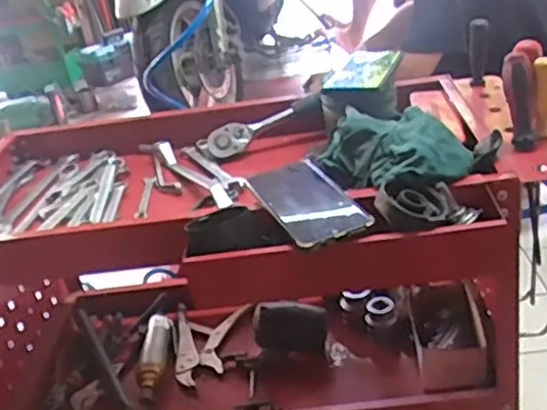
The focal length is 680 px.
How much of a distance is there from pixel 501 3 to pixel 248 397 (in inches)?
34.46

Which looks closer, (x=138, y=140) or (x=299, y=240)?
(x=299, y=240)

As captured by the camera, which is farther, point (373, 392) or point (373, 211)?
point (373, 392)

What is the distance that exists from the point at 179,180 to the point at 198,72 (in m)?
0.79

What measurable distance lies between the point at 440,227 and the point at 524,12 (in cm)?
84.2

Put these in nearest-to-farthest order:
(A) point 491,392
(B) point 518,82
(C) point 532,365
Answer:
(B) point 518,82 < (A) point 491,392 < (C) point 532,365

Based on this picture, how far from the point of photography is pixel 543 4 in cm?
126.0

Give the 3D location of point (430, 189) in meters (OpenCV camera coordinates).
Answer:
(0.152, -0.015, 0.648)

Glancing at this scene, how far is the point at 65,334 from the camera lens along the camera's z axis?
109.1 cm

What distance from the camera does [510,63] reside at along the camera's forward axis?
27.45 inches

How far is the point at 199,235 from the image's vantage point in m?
0.65

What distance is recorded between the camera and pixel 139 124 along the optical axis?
1.03 metres

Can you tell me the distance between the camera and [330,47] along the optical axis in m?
2.26

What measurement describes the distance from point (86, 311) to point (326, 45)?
4.718 feet

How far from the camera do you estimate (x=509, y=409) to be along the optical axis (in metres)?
0.80

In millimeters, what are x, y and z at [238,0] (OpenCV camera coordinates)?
(-84, -488, 1617)

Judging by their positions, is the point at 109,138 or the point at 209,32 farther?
the point at 209,32

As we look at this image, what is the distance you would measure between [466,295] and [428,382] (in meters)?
0.15

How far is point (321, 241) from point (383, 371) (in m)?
0.47

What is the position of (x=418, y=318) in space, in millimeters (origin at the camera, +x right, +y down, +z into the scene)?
(207, 162, 953)

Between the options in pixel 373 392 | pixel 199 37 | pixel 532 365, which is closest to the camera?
pixel 373 392

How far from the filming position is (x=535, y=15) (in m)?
1.27

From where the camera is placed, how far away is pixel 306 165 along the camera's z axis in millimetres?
720
